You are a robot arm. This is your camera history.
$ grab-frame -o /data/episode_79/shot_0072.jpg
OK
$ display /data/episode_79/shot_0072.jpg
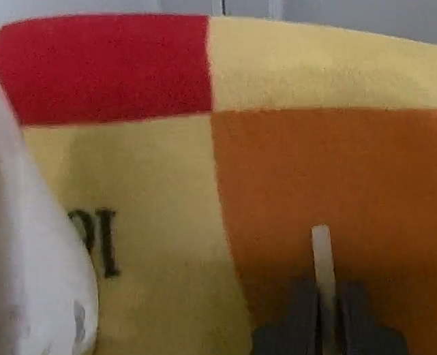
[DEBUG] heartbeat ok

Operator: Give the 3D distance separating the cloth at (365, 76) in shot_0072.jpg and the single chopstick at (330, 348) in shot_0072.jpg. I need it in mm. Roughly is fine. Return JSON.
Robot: {"value_mm": 113}
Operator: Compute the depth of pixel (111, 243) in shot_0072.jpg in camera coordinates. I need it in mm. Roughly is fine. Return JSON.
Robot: {"value_mm": 141}
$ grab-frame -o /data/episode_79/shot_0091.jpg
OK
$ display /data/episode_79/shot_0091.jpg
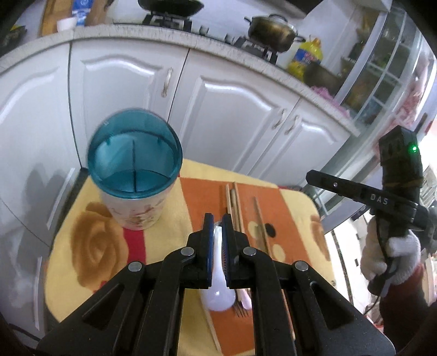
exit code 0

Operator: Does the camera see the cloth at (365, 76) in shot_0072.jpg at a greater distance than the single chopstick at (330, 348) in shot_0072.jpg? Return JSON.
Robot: {"value": true}
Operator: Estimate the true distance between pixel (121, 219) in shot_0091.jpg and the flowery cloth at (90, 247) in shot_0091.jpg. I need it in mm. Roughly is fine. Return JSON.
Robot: {"value_mm": 78}
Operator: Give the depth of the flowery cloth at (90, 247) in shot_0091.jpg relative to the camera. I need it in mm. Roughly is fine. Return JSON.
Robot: {"value_mm": 185}
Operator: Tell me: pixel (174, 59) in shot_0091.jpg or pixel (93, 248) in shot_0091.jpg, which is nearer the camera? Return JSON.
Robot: {"value": "pixel (93, 248) in shot_0091.jpg"}
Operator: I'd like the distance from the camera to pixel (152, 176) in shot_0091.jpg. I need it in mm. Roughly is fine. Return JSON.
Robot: {"value_mm": 195}
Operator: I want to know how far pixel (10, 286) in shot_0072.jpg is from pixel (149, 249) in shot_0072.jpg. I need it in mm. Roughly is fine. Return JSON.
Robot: {"value_mm": 69}
